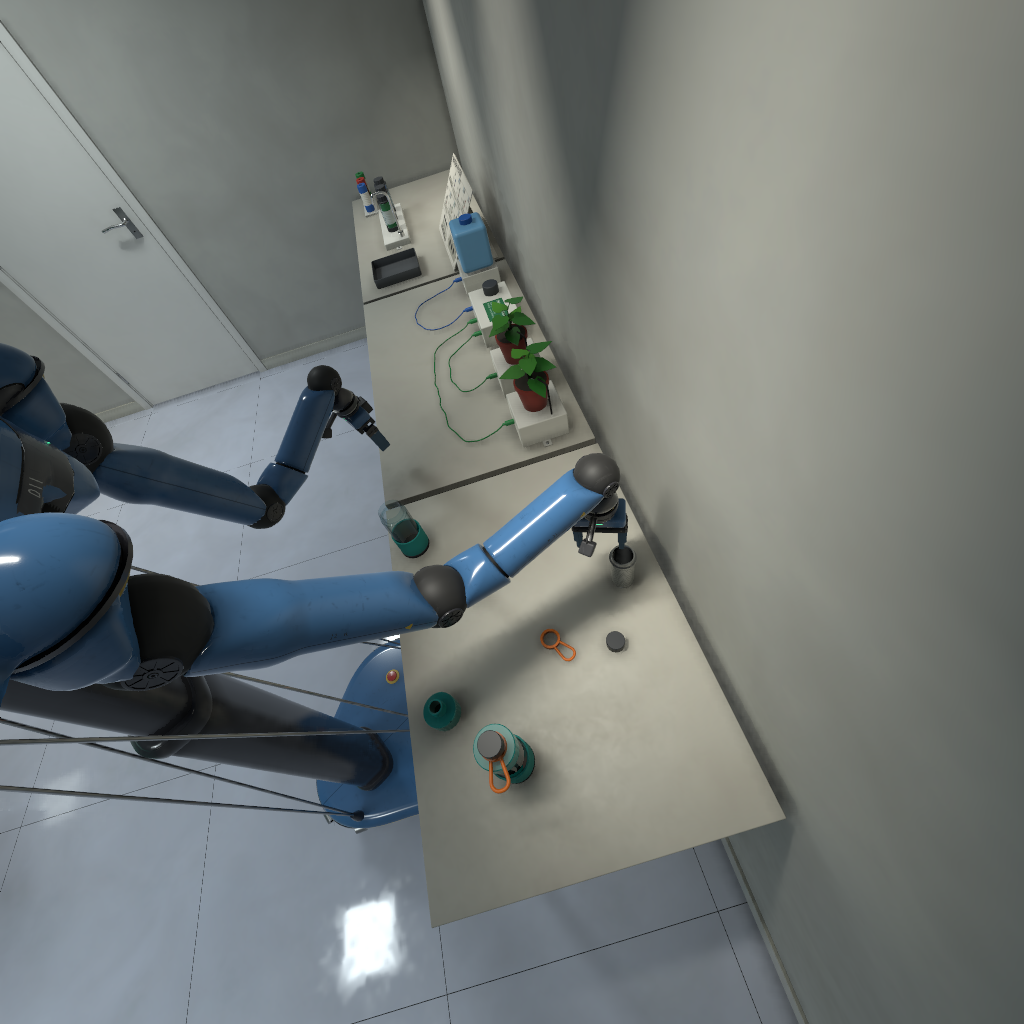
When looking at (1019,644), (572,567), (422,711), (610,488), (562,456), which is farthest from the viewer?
(562,456)

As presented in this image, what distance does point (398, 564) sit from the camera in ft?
3.932

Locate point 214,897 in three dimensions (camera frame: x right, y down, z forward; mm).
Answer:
(-992, 1286, 1563)

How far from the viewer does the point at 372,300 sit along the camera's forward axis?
1.959 metres

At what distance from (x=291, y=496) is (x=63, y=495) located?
0.553 metres

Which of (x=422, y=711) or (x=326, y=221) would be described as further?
(x=326, y=221)

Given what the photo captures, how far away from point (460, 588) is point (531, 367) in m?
0.663

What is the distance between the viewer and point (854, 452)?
0.401 metres

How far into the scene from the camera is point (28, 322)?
2.697 m

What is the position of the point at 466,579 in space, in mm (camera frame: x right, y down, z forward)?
(-70, 104, 720)

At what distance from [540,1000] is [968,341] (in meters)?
1.765

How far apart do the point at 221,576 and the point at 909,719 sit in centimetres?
261.3

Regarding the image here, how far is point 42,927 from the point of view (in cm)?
160.9

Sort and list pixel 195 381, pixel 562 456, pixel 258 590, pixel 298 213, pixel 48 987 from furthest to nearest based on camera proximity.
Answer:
pixel 195 381 > pixel 298 213 > pixel 48 987 > pixel 562 456 > pixel 258 590

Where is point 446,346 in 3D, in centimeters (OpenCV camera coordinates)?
(-23.5, -59.3, 167.7)

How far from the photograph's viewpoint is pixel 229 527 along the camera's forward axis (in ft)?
8.183

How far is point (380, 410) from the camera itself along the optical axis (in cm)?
154.9

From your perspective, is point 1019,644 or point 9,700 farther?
point 9,700

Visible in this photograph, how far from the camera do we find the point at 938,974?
0.523m

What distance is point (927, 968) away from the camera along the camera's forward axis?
1.775 feet

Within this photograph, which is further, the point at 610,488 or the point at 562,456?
the point at 562,456

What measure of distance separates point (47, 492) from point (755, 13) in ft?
2.505

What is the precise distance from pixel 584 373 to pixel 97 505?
3.092m
